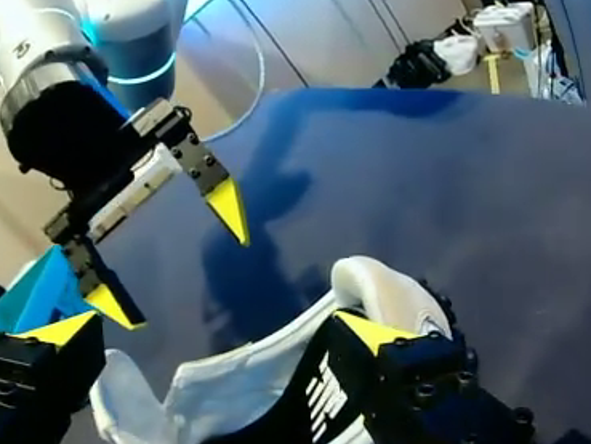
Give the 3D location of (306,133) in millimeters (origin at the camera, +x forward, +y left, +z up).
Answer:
(603, -23, 158)

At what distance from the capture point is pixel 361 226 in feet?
1.150

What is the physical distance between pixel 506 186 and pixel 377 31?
2.342 metres

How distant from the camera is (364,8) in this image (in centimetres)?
204.5

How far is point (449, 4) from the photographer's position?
2.185 metres

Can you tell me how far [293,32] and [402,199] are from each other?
2034 mm

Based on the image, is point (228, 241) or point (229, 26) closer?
point (228, 241)

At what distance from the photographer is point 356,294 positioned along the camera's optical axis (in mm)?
153

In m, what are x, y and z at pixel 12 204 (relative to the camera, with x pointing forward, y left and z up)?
(1.940, 2.154, 0.087)

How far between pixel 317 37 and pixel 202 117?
959mm

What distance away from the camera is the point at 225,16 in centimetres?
165.9

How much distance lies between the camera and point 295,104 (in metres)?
0.769

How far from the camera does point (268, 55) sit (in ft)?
6.544

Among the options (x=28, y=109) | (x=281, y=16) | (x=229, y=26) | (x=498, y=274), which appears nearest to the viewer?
(x=28, y=109)

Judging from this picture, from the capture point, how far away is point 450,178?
0.317 metres

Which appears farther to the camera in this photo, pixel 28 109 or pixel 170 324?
pixel 170 324

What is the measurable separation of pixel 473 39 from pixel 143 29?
233.8 centimetres

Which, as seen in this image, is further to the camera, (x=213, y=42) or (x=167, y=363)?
(x=213, y=42)

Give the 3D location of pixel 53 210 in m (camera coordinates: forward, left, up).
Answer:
(2.060, 1.781, 0.050)

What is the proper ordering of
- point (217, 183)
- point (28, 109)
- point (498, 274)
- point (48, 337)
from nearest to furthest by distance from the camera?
point (48, 337), point (28, 109), point (217, 183), point (498, 274)

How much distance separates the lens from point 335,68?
218.1cm

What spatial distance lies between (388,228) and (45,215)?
261.5 centimetres

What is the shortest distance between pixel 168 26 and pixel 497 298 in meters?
0.399
